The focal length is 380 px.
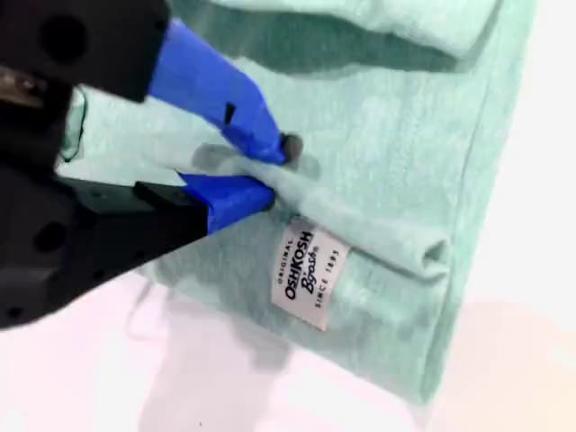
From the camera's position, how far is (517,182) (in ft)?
0.271

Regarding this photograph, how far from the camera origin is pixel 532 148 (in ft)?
0.265

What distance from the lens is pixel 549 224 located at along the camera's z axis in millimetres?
80

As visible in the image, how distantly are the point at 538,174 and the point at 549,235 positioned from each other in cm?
1.4

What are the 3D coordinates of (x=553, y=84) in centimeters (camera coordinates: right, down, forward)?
(4.9, -2.7, 7.9)

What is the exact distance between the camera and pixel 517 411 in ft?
0.280

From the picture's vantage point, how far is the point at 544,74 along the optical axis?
0.079 metres

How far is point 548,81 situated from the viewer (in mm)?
79

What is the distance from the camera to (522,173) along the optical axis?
8.2 centimetres

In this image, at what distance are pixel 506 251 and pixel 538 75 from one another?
0.040 metres

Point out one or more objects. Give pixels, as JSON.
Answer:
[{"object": "white sewn label", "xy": [308, 274]}]

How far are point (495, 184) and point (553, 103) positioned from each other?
20 millimetres

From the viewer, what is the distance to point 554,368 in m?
0.081

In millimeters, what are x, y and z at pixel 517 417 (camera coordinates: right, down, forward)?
(45, 49, 85)
